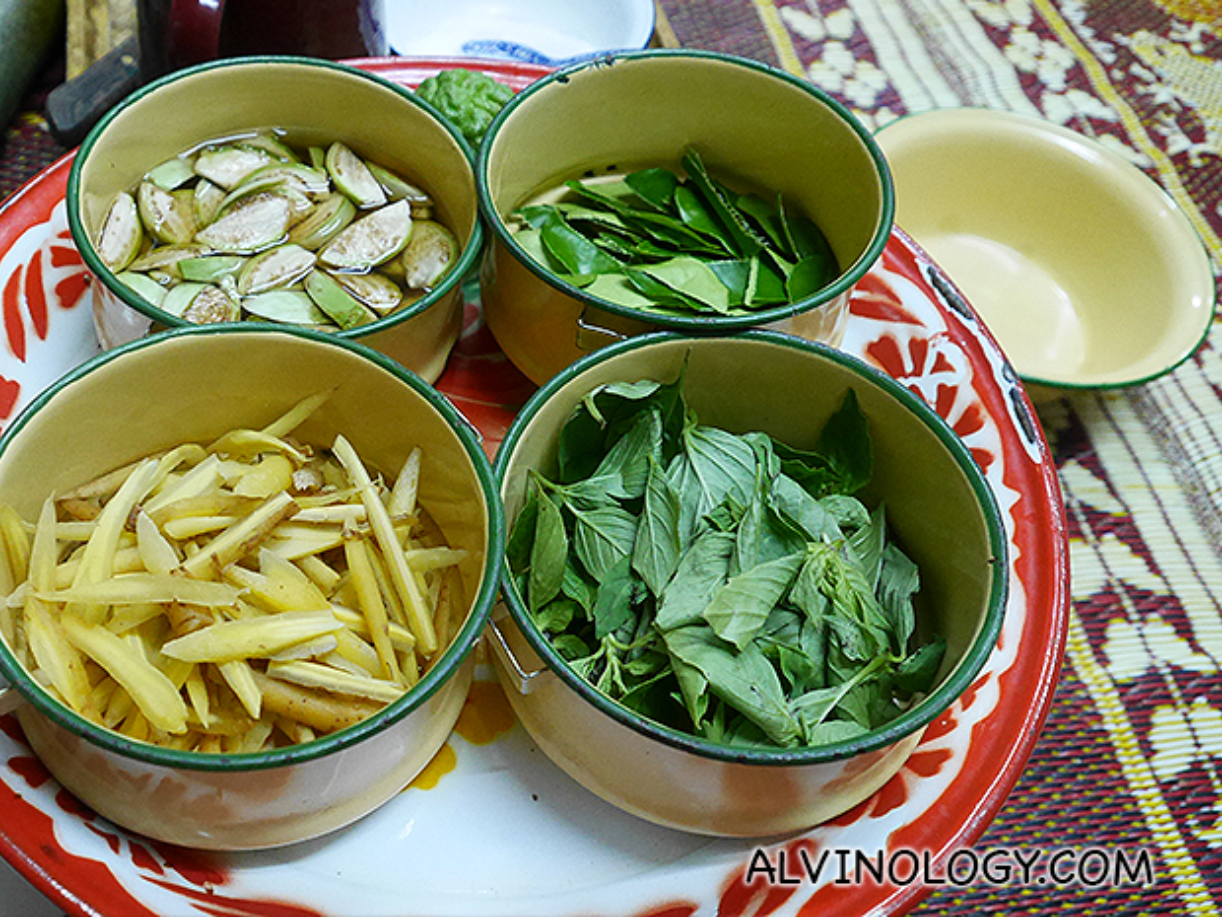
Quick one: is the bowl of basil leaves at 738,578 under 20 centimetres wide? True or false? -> true
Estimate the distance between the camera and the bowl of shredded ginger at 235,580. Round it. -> around 34 centimetres
